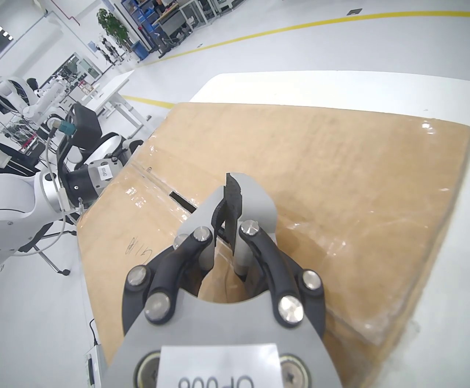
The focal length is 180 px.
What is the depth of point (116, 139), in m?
1.845
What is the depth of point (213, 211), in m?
0.101
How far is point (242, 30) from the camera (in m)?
2.533
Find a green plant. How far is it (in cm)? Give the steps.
Location: (115, 28)
Edge pixels: (98, 12), (129, 43)
Size in the image = sqrt((129 - 98)**2 + (43 - 12)**2) = 44 px
Physical size ~ 105.5 cm
Distance from the camera = focal length * physical size / size in the image = 180 * 105.5 / 44 = 431.6 cm
